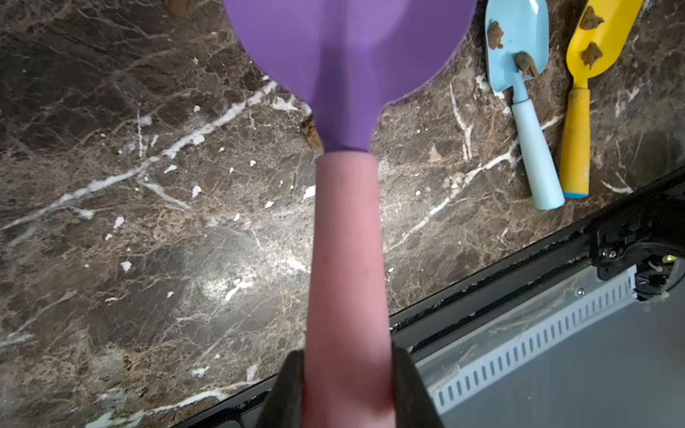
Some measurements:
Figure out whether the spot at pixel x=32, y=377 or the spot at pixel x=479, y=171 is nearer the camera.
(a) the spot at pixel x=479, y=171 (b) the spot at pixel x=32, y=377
b
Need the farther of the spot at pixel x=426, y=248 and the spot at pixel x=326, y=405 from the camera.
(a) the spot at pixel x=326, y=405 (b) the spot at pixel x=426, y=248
b
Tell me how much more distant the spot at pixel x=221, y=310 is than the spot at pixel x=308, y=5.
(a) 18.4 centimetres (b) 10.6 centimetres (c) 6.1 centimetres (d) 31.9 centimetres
a
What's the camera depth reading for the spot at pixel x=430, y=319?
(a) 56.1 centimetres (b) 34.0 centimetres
b
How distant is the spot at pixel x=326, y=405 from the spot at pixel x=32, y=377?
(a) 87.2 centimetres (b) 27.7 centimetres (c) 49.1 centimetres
b
